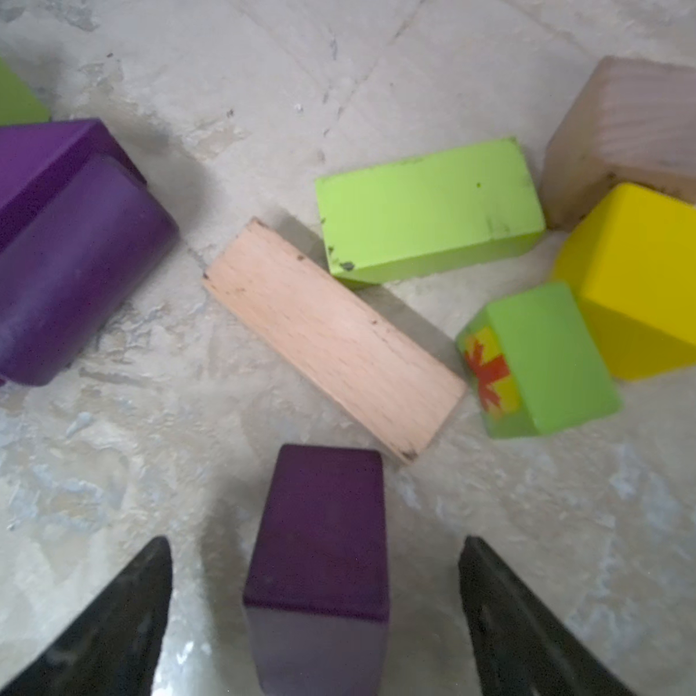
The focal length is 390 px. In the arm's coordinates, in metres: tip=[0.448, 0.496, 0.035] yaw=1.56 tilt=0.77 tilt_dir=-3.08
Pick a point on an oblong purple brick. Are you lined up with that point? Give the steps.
Oblong purple brick: pixel (317, 577)
Where the gripper would land, going straight down: (319, 568)
Offset right in the image ≈ 0.001 m
Offset up in the image ≈ 0.001 m
Image right, in the arm's axes = (cos(yaw), sin(yaw)) = (cos(1.56), sin(1.56)) = (0.011, 1.000)
Image up, in the arm's axes = (-sin(yaw), cos(yaw)) = (-1.000, 0.011)
Move = offset right · image right + offset up · image up = 0.001 · (0.011, 1.000) + 0.001 · (-1.000, 0.011) = (-0.001, 0.001) m
Target = tip + move = (0.448, 0.496) + (-0.001, 0.001) = (0.447, 0.497) m
Distance to move = √((-0.001)² + 0.001²) = 0.001 m
Lined up (within 0.02 m)? 0.001 < 0.02, so yes
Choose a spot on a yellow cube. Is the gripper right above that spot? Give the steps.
Yellow cube: pixel (653, 278)
Where the gripper would land, going straight down: (319, 568)
Offset right in the image ≈ 0.074 m
Offset up in the image ≈ 0.059 m
Image right, in the arm's axes = (cos(yaw), sin(yaw)) = (cos(1.56), sin(1.56)) = (0.011, 1.000)
Image up, in the arm's axes = (-sin(yaw), cos(yaw)) = (-1.000, 0.011)
Move = offset right · image right + offset up · image up = 0.074 · (0.011, 1.000) + 0.059 · (-1.000, 0.011) = (-0.058, 0.075) m
Target = tip + move = (0.448, 0.496) + (-0.058, 0.075) = (0.390, 0.571) m
Distance to move = √((-0.058)² + 0.075²) = 0.095 m
Lined up (within 0.02 m)? 0.095 ≥ 0.02, so no
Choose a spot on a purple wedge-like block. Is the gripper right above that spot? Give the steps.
Purple wedge-like block: pixel (20, 174)
Where the gripper would land, going straight down: (319, 568)
Offset right in the image ≈ -0.081 m
Offset up in the image ≈ 0.093 m
Image right, in the arm's axes = (cos(yaw), sin(yaw)) = (cos(1.56), sin(1.56)) = (0.011, 1.000)
Image up, in the arm's axes = (-sin(yaw), cos(yaw)) = (-1.000, 0.011)
Move = offset right · image right + offset up · image up = -0.081 · (0.011, 1.000) + 0.093 · (-1.000, 0.011) = (-0.094, -0.080) m
Target = tip + move = (0.448, 0.496) + (-0.094, -0.080) = (0.354, 0.416) m
Distance to move = √((-0.094)² + (-0.080)²) = 0.123 m
Lined up (within 0.02 m)? 0.123 ≥ 0.02, so no
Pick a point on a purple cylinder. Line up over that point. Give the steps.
Purple cylinder: pixel (55, 271)
Where the gripper would land, going straight down: (319, 568)
Offset right in the image ≈ -0.068 m
Offset up in the image ≈ 0.067 m
Image right, in the arm's axes = (cos(yaw), sin(yaw)) = (cos(1.56), sin(1.56)) = (0.011, 1.000)
Image up, in the arm's axes = (-sin(yaw), cos(yaw)) = (-1.000, 0.011)
Move = offset right · image right + offset up · image up = -0.068 · (0.011, 1.000) + 0.067 · (-1.000, 0.011) = (-0.068, -0.067) m
Target = tip + move = (0.448, 0.496) + (-0.068, -0.067) = (0.380, 0.429) m
Distance to move = √((-0.068)² + (-0.067)²) = 0.095 m
Lined up to begin with (within 0.02 m)? 0.095 ≥ 0.02, so no
